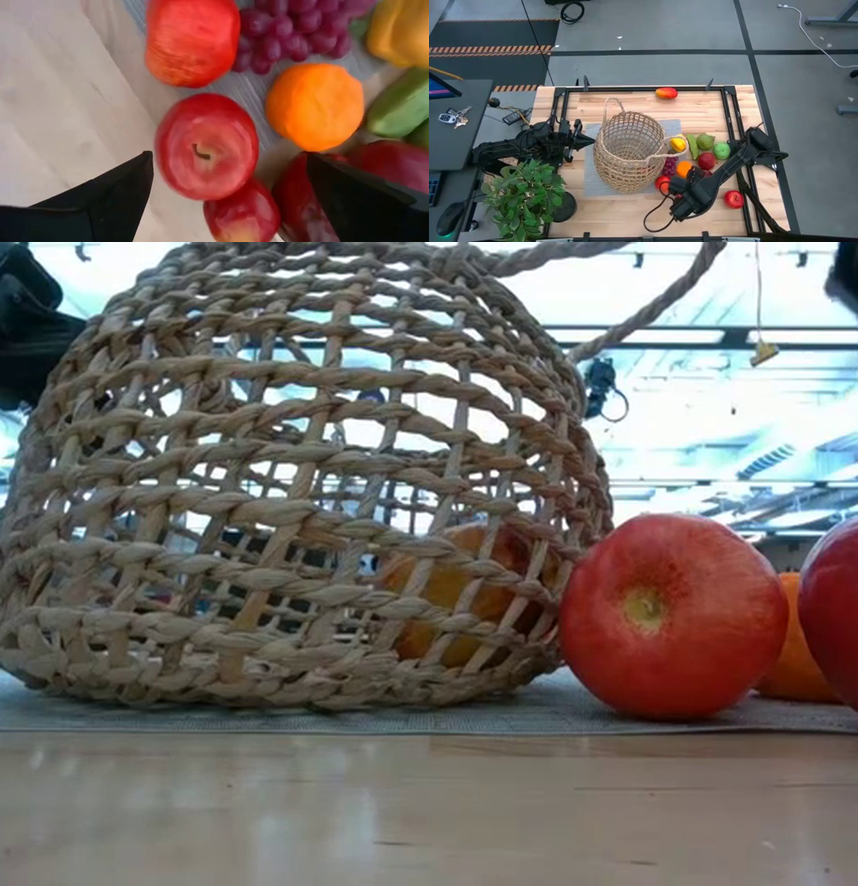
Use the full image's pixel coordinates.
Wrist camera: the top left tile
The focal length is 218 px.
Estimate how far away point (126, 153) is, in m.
0.195
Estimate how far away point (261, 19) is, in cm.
16.4
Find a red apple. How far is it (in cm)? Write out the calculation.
Location: (205, 146)
Edge pixels: (206, 93), (206, 199)
Span in the image = 199 - 93 = 106 px
Real span ≈ 7.0 cm
Depth = focal length * real span / span in the image = 218 * 7.0 / 106 = 14.4 cm
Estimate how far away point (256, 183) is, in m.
0.189
